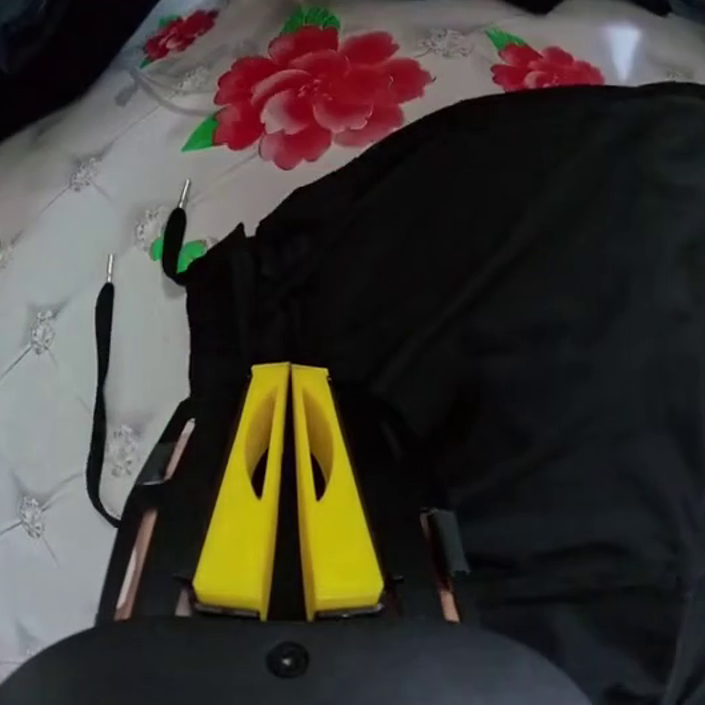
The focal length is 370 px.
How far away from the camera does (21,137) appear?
10.64 inches

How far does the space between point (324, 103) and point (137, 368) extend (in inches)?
7.98

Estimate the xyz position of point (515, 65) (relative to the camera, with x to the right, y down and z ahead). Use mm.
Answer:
(114, -187, 197)

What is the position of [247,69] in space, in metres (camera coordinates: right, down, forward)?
(-0.070, -0.211, 0.226)

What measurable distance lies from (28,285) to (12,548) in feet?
0.714

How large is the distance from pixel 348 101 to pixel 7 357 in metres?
0.319

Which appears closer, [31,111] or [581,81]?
[581,81]

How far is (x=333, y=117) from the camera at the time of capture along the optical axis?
0.207m

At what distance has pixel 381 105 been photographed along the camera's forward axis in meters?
0.204

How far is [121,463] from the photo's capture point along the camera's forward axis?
0.190 meters

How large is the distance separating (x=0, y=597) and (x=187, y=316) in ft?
1.029

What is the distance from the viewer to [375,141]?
0.659ft

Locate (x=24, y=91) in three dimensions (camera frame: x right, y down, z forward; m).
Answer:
(-0.310, -0.269, 0.223)

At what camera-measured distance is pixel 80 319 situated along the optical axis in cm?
21.1

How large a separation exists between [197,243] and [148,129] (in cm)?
12.6

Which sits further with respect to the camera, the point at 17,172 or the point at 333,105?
the point at 17,172

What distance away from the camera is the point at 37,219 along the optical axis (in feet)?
0.780

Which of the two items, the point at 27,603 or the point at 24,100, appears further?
the point at 24,100

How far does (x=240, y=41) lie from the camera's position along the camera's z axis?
235mm

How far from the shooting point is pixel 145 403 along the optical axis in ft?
0.637

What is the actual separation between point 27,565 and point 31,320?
19.6 centimetres
